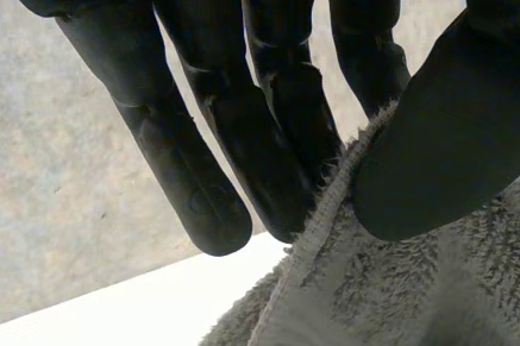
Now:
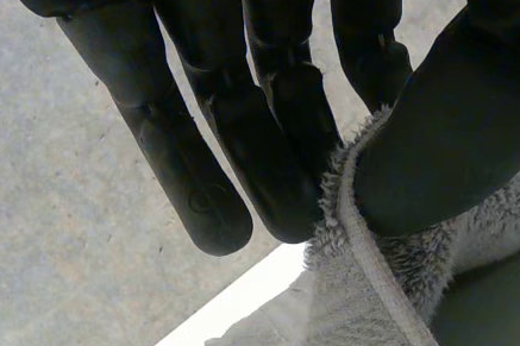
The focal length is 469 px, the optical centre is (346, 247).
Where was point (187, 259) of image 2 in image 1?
[125, 232]
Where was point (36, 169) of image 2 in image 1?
[9, 103]
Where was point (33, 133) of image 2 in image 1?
[19, 70]
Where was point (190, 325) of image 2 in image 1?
[106, 295]
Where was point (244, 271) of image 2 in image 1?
[176, 261]
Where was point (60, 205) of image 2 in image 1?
[20, 143]
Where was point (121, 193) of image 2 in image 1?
[85, 152]
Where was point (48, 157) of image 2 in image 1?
[25, 96]
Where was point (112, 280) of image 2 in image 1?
[46, 228]
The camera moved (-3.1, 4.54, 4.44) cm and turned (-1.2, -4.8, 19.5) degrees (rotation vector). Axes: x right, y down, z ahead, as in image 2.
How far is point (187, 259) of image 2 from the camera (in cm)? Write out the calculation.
Match in image 1: (125, 232)
Lens distortion: small
Without the rotation = (125, 232) rotated by (1.2, 4.8, -19.5) degrees = (176, 289)
Parallax in y = 289 - 259 = 30 px
Pixels from centre = 289 - 247 = 42 px
Depth = (focal length * move down - pixels from centre * move ahead) / parallax = (469 * 4.54 - 42 * 4.44) / 30 = (2129.26 - 186.48) / 30 = 1942.78 / 30 = 64.8 cm
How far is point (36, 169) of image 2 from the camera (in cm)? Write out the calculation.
Match in image 1: (9, 103)
Lens distortion: small
Without the rotation = (9, 103) rotated by (1.2, 4.8, -19.5) degrees = (36, 209)
Parallax in y = 209 - 169 = 40 px
Pixels from centre = 209 - 247 = -38 px
Depth = (focal length * move down - pixels from centre * move ahead) / parallax = (469 * 4.54 - (-38) * 4.44) / 40 = (2129.26 - (-168.72)) / 40 = 2297.98 / 40 = 57.4 cm
